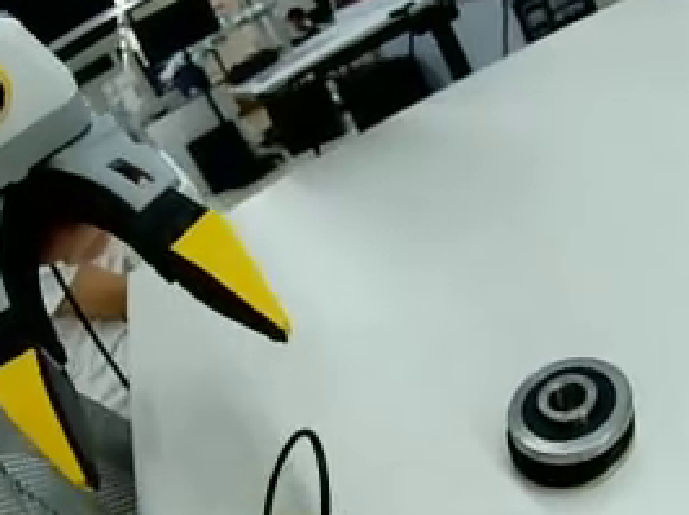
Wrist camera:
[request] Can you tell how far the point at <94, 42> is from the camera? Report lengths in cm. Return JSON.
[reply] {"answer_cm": 441.4}
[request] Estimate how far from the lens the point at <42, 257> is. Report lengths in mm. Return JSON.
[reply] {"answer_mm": 227}
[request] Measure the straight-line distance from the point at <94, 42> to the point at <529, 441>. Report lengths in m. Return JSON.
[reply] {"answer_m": 5.281}
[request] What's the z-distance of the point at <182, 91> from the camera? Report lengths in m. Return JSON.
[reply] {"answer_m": 3.749}
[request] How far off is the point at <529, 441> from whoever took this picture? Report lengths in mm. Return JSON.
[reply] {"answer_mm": 155}
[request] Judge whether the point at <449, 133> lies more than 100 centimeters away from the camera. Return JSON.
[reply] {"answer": false}
